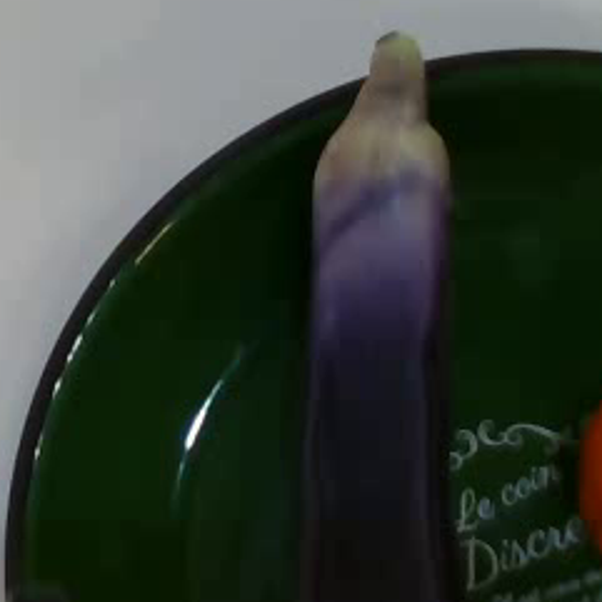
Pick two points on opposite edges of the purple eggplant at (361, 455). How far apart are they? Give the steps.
Physical size ~ 3.0 cm
Endpoints: (303, 457), (445, 453)
Size in the image = sqrt((445 - 303)**2 + (457 - 453)**2) = 142 px
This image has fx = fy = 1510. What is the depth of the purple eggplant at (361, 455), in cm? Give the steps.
Distance = focal length * physical size / size in the image = 1510 * 3.0 / 142 = 31.9 cm
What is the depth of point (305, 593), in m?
0.32
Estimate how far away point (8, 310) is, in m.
0.40
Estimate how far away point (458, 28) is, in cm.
38.0
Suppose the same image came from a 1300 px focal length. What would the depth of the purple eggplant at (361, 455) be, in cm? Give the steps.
Distance = focal length * physical size / size in the image = 1300 * 3.0 / 142 = 27.5 cm
